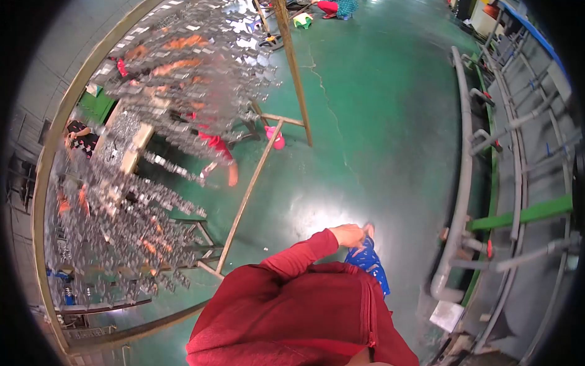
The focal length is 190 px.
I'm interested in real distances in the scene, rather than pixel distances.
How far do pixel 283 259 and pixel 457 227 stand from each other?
1383 millimetres

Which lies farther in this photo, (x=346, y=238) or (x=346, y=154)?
(x=346, y=154)

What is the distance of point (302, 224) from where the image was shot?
4.597 feet

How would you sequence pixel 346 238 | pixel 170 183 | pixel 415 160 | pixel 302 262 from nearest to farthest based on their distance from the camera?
pixel 302 262
pixel 346 238
pixel 415 160
pixel 170 183

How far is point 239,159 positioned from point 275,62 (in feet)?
4.226

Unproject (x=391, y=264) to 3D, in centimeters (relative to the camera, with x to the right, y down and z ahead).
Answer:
(75.1, 61.9, 120.7)

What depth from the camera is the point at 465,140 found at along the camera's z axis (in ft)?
3.551

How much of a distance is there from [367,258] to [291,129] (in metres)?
1.245

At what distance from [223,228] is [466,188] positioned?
203.4 centimetres

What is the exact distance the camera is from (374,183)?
1.410 m

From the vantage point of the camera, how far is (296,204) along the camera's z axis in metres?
1.471

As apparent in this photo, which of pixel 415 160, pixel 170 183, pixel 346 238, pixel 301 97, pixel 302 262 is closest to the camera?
pixel 302 262

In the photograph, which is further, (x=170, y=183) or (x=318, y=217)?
(x=170, y=183)

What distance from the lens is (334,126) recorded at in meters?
1.580

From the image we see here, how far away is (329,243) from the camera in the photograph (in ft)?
1.346

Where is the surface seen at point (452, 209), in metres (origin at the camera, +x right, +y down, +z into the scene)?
(1.336, 0.211, 1.160)

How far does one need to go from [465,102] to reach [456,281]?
1.688 metres

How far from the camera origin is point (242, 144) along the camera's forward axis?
1.689 meters

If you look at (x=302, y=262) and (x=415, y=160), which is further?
(x=415, y=160)

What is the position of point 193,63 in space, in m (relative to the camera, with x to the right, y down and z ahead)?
(-0.312, -0.376, 0.453)

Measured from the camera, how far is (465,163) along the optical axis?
104.0 centimetres

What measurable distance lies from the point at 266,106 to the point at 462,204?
1.928m

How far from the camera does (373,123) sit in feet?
5.176
